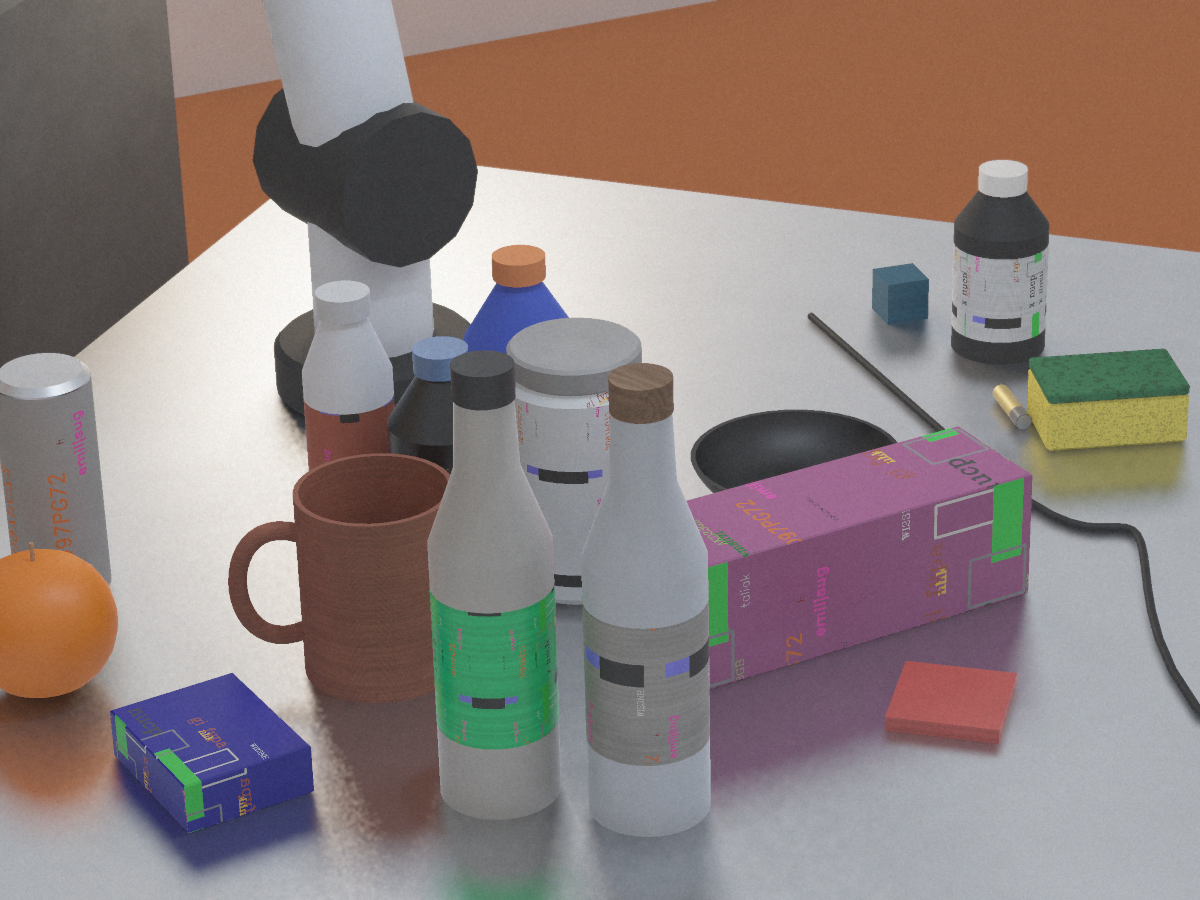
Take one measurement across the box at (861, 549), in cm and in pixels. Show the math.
True size ≈ 10.0 cm
Edge pixels: (837, 459), (885, 635)
Size in the image = √((885 - 837)² + (635 - 459)²) = 182 px
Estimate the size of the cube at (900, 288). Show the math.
True size ≈ 3.7 cm
Edge pixels: (900, 265), (900, 322)
Size in the image = 322 - 265 = 57 px
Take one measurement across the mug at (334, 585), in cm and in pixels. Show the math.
True size ≈ 12.4 cm
Edge pixels: (327, 693), (343, 458)
Size in the image = √((343 - 327)² + (693 - 458)²) = 236 px
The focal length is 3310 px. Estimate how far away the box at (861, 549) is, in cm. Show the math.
Depth = focal length × true size / size in the image = 3310 × 10.0 / 182 = 181.9 cm
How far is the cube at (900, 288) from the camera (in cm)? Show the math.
Depth = focal length × true size / size in the image = 3310 × 3.7 / 57 = 214.9 cm
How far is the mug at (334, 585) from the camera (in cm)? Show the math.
Depth = focal length × true size / size in the image = 3310 × 12.4 / 236 = 173.9 cm
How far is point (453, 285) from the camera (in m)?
2.207
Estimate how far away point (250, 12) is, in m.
5.065
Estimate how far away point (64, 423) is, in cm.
176.8
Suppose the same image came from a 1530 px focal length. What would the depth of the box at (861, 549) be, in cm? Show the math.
Depth = focal length × true size / size in the image = 1530 × 10.0 / 182 = 84.1 cm
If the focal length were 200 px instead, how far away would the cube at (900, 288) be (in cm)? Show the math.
Depth = focal length × true size / size in the image = 200 × 3.7 / 57 = 13.0 cm
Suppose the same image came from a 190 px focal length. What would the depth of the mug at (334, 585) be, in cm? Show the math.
Depth = focal length × true size / size in the image = 190 × 12.4 / 236 = 10.0 cm
